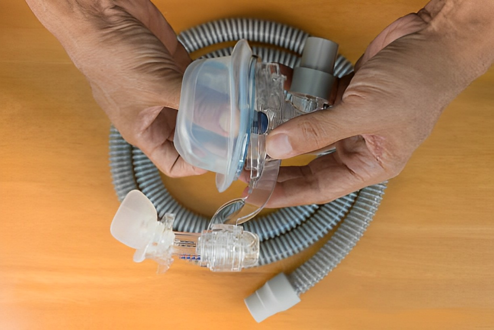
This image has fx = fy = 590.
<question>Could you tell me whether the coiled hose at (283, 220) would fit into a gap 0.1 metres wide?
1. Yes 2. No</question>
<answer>2</answer>
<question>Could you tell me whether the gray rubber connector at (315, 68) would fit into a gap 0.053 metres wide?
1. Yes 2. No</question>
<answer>1</answer>
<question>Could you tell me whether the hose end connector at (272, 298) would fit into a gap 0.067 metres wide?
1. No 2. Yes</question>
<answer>2</answer>
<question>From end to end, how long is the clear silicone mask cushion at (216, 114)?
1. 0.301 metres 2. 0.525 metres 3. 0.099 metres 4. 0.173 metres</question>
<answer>3</answer>
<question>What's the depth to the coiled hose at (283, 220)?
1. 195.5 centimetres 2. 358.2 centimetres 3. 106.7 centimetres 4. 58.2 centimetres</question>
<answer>4</answer>
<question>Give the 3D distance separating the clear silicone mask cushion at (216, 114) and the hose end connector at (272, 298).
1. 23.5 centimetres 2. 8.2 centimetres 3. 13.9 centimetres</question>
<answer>1</answer>
